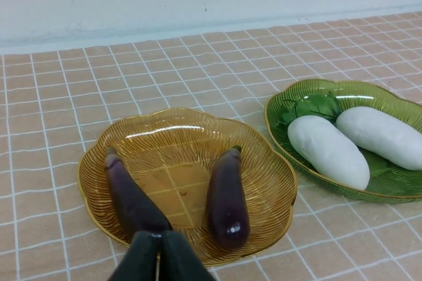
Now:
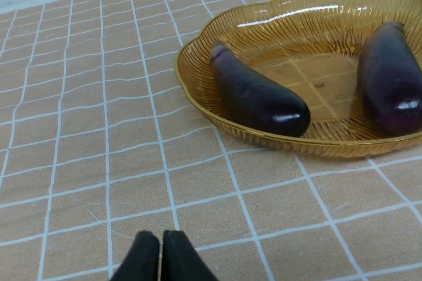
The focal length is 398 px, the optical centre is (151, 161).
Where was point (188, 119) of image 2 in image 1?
[86, 218]
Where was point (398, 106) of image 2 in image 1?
[228, 228]
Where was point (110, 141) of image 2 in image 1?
[19, 236]
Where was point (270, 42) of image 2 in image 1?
[151, 149]
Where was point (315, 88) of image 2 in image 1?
[180, 196]
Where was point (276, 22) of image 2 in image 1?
[157, 133]
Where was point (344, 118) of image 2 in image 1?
[197, 226]
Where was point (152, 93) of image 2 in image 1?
[56, 187]
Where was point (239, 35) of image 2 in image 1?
[128, 141]
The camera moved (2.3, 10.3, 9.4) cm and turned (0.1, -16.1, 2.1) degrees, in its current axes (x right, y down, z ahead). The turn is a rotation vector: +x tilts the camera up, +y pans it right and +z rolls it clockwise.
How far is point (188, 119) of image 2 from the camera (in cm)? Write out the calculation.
Match in image 1: (86, 218)
Lens distortion: small
Corrected for the turn = (86, 218) rotated by (-0.1, 16.1, -2.1) degrees = (201, 219)
Disparity in y = 219 - 119 = 100 px
Pixels from centre = 219 - 161 = 58 px
Depth = (focal length × move down - pixels from centre × move ahead) / disparity = (398 × 10.3 - 58 × 9.4) / 100 = (4099.4 - 545.2) / 100 = 3554.2 / 100 = 35.5 cm
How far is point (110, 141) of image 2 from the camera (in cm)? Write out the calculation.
Match in image 1: (19, 236)
Lens distortion: small
Corrected for the turn = (19, 236) rotated by (-0.1, 16.1, -2.1) degrees = (138, 236)
Disparity in y = 236 - 141 = 95 px
Pixels from centre = 236 - 161 = 75 px
Depth = (focal length × move down - pixels from centre × move ahead) / disparity = (398 × 10.3 - 75 × 9.4) / 95 = (4099.4 - 705) / 95 = 3394.4 / 95 = 35.7 cm
